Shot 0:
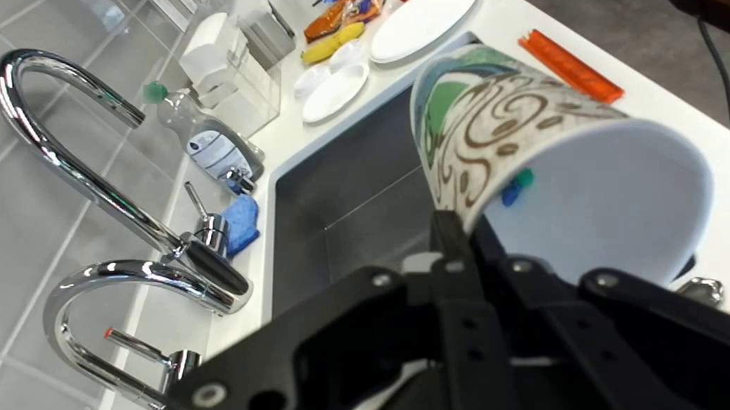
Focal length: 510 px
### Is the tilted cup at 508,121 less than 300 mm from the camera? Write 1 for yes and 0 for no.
1

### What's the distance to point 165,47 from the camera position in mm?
1121 mm.

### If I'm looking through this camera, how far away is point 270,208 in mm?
846 mm.

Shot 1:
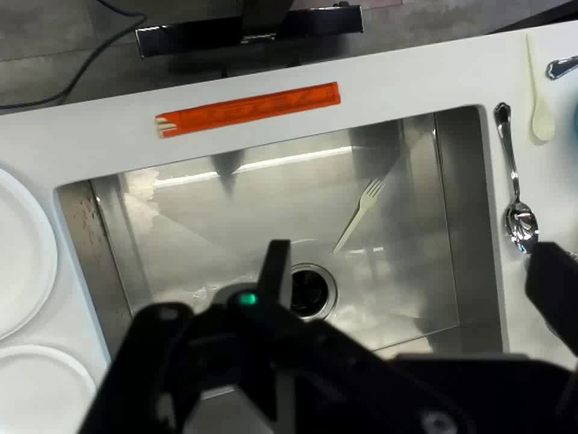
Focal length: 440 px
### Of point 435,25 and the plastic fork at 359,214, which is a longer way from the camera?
Point 435,25.

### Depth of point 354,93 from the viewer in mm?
563 mm.

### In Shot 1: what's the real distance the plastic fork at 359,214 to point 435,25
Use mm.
850 mm.

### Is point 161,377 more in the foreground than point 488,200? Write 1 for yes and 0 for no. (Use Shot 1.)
1

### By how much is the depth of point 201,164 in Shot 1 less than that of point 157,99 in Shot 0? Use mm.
128 mm.

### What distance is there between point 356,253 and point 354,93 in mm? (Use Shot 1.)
316 mm.

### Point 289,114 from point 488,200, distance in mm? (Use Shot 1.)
316 mm.

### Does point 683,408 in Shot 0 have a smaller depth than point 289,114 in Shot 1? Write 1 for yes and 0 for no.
1

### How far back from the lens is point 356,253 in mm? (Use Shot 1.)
782 mm.

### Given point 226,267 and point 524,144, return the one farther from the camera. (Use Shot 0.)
Point 226,267.

